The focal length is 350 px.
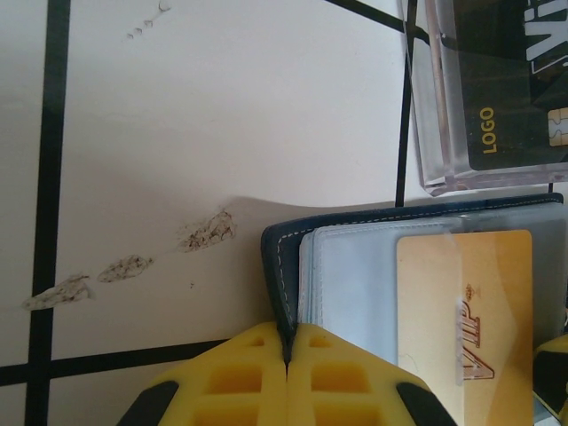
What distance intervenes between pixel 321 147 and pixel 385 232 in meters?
0.031

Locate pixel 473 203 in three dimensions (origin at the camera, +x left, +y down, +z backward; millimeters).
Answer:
(-68, -4, -125)

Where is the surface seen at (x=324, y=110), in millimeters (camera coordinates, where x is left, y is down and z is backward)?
(-12, -31, -103)

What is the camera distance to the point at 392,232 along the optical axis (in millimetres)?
105

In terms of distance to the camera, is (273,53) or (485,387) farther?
(485,387)

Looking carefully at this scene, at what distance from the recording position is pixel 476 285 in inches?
4.46

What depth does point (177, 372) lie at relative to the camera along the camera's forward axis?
68mm

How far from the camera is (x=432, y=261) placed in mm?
108

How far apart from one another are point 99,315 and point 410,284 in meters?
0.085

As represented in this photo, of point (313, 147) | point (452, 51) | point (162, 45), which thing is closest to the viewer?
point (162, 45)

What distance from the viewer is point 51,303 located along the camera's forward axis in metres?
0.073

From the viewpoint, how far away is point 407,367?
0.357 feet

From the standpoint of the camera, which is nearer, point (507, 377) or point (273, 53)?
point (273, 53)

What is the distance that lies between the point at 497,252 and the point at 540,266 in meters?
0.028

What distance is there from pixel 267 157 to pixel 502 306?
0.093m

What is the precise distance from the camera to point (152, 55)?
80 millimetres

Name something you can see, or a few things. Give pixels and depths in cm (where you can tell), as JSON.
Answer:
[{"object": "yellow-orange plastic card", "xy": [471, 311], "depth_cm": 11.4}, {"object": "clear plastic box", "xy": [479, 98]}, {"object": "wallet", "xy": [282, 257], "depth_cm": 9.2}]

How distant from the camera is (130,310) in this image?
0.263 feet
